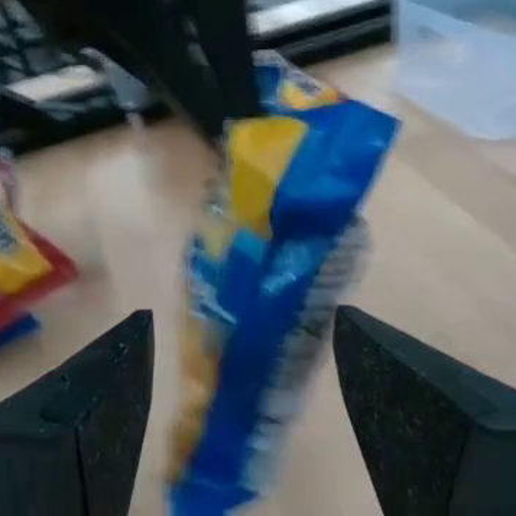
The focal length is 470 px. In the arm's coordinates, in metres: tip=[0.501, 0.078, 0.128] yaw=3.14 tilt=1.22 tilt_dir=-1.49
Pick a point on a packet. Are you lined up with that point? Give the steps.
Packet: at (275, 256)
Where the gripper would land if lowered vertically: (245, 333)
Offset right in the picture ≈ 0.009 m
Offset up in the picture ≈ 0.002 m
Picture right, in the arm's axes = (cos(yaw), sin(yaw)) = (cos(3.14), sin(3.14)) = (-1.000, 0.002)
Picture up, in the arm's axes = (-sin(yaw), cos(yaw)) = (-0.002, -1.000)
Move = offset right × picture right + offset up × picture up = 0.009 × (-1.000, 0.002) + 0.002 × (-0.002, -1.000) = (-0.009, -0.002) m
Target = tip + move = (0.501, 0.078) + (-0.009, -0.002) = (0.492, 0.076) m
Distance to move = √((-0.009)² + (-0.002)²) = 0.009 m
Lined up (within 0.02 m)? 0.009 < 0.02, so yes
